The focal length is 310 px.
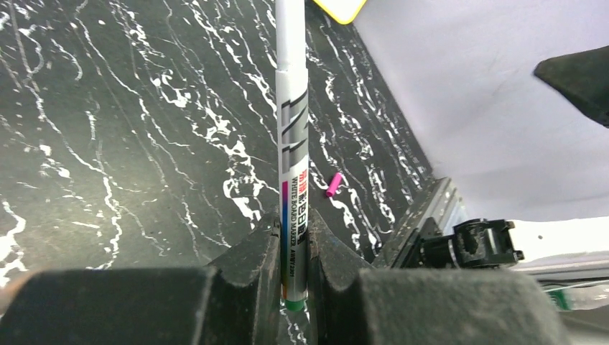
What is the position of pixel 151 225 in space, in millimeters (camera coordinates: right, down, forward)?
(-131, 44, 275)

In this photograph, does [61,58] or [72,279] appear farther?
[61,58]

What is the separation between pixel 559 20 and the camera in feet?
1.816

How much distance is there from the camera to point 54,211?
0.231m

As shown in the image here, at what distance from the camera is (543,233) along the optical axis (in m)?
0.450

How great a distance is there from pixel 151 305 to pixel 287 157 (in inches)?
2.71

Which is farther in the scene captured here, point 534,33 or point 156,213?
point 534,33

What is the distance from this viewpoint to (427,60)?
69.7 cm

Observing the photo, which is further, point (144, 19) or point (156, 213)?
point (144, 19)

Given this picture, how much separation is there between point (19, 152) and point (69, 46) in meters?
0.110

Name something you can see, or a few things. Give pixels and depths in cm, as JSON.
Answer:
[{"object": "thin white pen", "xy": [292, 136], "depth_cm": 9.4}, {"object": "cap", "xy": [334, 184], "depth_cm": 46.0}]

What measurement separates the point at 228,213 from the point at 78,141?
0.489ft

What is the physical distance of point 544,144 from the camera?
638 millimetres

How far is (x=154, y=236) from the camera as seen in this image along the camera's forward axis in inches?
10.76

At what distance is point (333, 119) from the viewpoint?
52.7 centimetres

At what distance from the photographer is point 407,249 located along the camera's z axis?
54.5 cm

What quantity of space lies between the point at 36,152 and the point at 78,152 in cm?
2.7

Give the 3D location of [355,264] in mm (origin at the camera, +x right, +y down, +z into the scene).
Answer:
(15, 23, 80)
